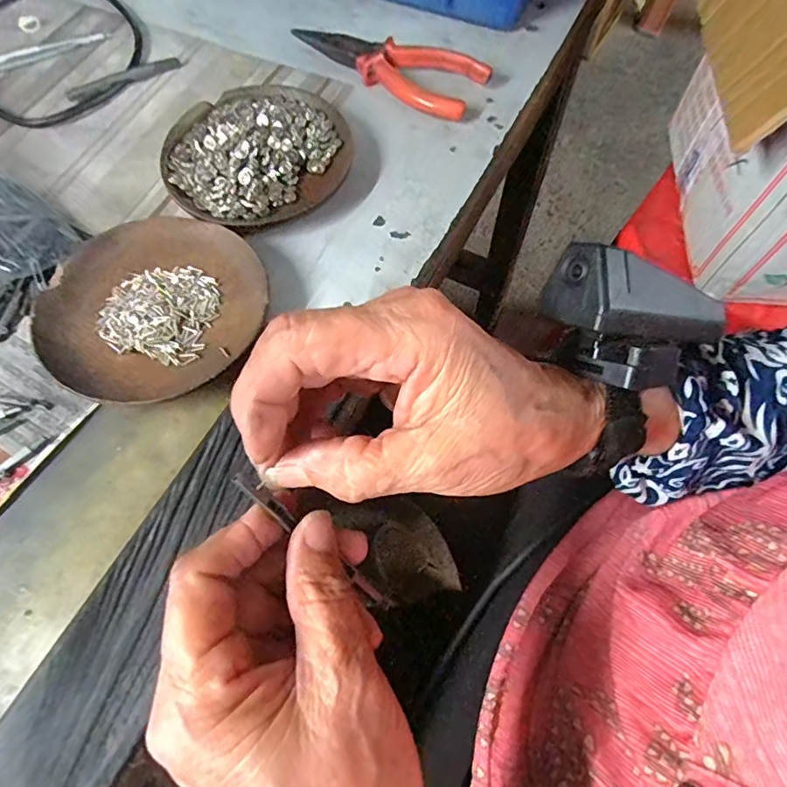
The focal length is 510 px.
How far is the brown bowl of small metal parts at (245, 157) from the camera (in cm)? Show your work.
Edge pixels: (160, 157), (352, 157)
True size ≈ 12.0 cm
Size in the image = 352 - 160 = 192 px
Depth = focal length * true size / size in the image = 510 * 12.0 / 192 = 31.9 cm
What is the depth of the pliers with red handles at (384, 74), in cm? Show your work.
Edge pixels: (291, 31), (489, 81)
True size ≈ 14.4 cm
Size in the image = sqrt((489 - 291)^2 + (81 - 31)^2) = 204 px
Depth = focal length * true size / size in the image = 510 * 14.4 / 204 = 36.0 cm
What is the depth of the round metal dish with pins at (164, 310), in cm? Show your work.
Edge pixels: (33, 308), (267, 308)
True size ≈ 12.4 cm
Size in the image = 267 - 33 = 234 px
Depth = focal length * true size / size in the image = 510 * 12.4 / 234 = 27.0 cm
